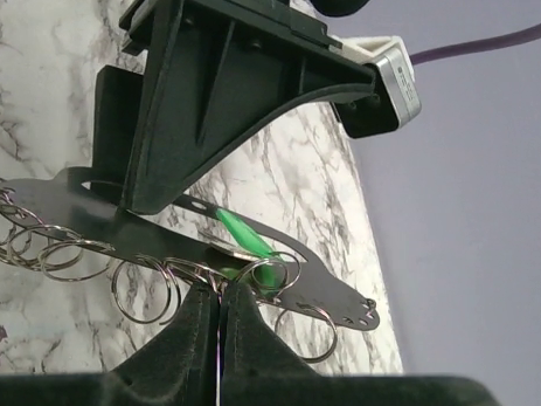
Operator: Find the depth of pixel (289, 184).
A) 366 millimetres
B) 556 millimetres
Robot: B) 556 millimetres
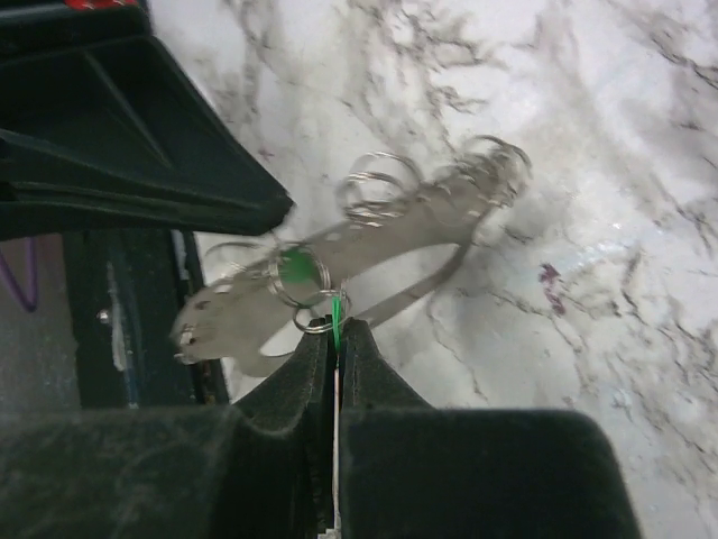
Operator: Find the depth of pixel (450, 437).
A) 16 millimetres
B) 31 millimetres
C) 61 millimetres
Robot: B) 31 millimetres
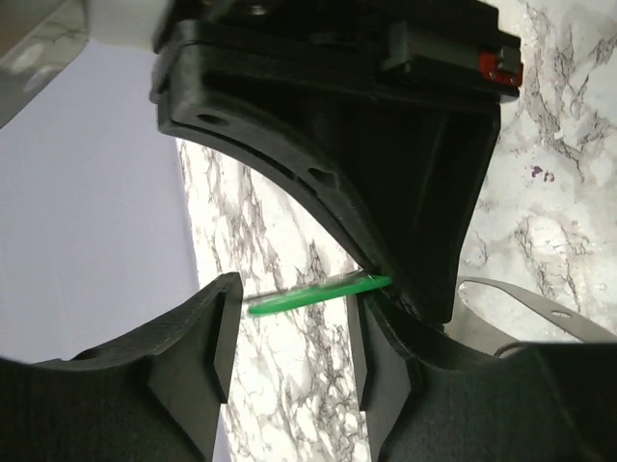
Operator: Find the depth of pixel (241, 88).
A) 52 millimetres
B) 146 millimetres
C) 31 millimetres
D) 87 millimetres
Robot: D) 87 millimetres
